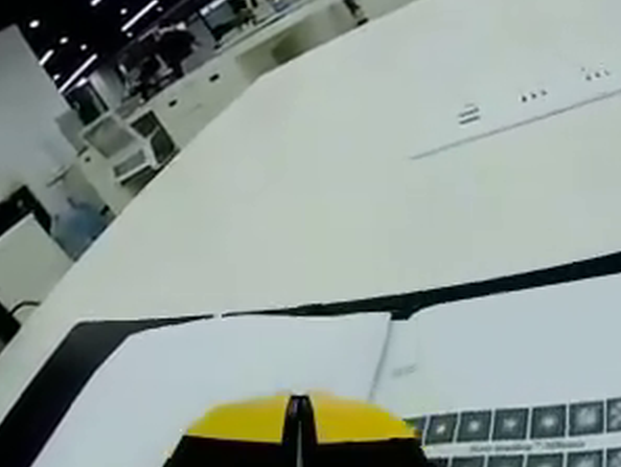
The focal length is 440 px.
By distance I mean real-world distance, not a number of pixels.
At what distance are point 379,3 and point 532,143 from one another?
199.7 cm

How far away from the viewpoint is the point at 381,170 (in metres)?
0.260

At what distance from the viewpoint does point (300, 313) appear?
19.2cm

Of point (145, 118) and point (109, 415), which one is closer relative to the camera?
point (109, 415)

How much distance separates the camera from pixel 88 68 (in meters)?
4.901

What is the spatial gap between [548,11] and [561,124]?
0.223m

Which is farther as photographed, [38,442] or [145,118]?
[145,118]

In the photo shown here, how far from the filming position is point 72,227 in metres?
3.319

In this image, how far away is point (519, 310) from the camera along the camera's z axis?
11.8 cm

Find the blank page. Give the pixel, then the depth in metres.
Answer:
(210, 363), 0.188 metres

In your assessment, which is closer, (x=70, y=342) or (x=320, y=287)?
(x=320, y=287)

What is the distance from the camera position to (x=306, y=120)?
0.439m

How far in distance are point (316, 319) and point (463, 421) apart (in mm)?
82

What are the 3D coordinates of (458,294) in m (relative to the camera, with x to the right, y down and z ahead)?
(0.052, 0.022, 0.149)

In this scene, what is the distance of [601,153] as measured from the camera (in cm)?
16.0

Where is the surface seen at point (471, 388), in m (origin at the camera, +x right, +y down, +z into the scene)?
(0.043, 0.042, 0.107)

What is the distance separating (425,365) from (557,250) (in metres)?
0.063

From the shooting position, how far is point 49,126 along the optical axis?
391.1 centimetres
